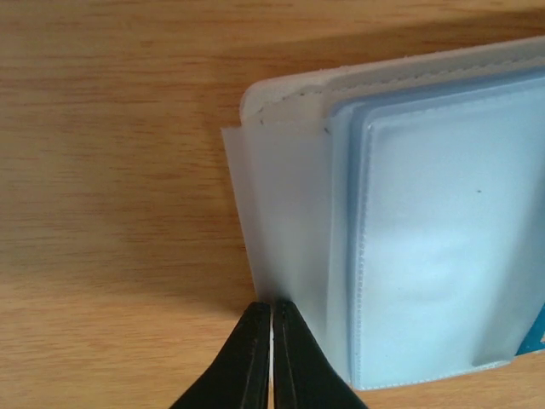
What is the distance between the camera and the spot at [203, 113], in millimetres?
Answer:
Its depth is about 64 millimeters.
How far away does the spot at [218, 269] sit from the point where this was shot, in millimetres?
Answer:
Depth: 87 millimeters.
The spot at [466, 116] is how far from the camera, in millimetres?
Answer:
Roughly 61 millimeters.
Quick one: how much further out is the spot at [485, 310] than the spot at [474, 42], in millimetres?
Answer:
Estimated 28 millimeters.
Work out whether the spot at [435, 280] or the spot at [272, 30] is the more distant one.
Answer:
It would be the spot at [435, 280].
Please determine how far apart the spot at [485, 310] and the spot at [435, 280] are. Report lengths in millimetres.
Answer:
Just about 22 millimeters.
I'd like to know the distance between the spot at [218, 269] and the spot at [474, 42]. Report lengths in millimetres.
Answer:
75 millimeters or so.
